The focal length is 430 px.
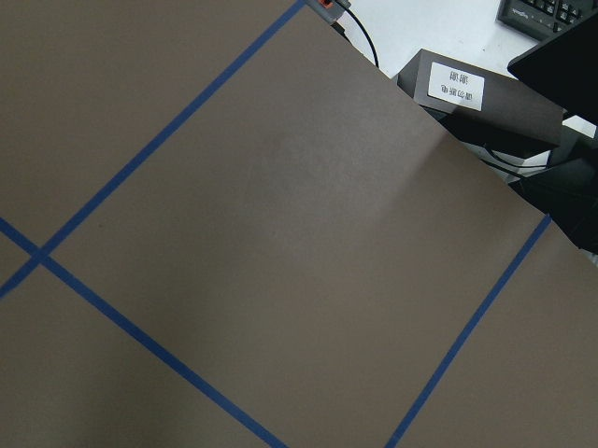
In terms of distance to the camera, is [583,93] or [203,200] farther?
[583,93]

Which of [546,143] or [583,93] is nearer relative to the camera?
[583,93]

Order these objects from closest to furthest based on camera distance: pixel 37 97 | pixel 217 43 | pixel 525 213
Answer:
pixel 37 97, pixel 217 43, pixel 525 213

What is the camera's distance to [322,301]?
1.518 ft

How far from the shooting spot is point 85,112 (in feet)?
1.44

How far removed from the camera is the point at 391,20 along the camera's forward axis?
2.107 feet

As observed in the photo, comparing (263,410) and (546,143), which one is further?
(546,143)

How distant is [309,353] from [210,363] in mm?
102

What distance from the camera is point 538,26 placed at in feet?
2.25

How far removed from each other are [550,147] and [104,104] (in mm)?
577

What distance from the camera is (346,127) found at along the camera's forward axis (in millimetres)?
494

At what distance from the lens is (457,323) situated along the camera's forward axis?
0.49m

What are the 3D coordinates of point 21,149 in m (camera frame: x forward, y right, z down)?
(0.421, -0.273, -0.071)

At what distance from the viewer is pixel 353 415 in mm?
454

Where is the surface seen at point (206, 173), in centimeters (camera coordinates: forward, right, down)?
(45.5, -9.7, -5.2)

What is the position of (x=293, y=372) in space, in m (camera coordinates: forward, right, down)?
(0.447, -0.006, 0.156)

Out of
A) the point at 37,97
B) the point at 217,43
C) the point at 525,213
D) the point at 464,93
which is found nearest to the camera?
the point at 37,97

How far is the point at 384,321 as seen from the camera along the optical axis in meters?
0.47

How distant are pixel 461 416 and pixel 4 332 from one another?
0.47m

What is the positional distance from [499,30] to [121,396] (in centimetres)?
72.9

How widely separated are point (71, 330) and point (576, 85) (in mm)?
601

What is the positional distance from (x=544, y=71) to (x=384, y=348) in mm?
367

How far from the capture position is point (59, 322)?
0.41m
